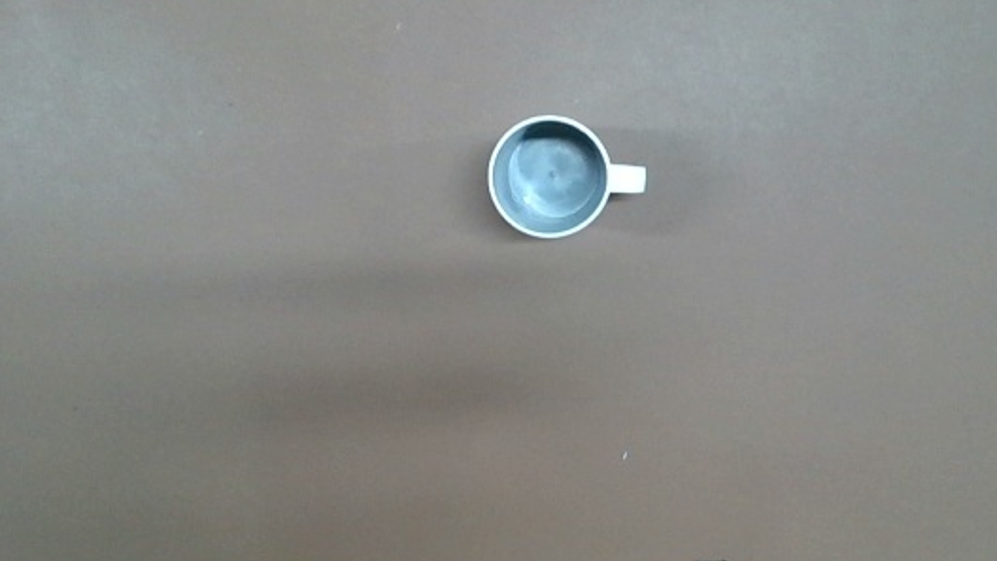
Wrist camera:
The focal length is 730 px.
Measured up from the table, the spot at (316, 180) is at 0.000 m.
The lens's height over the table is 0.590 m.
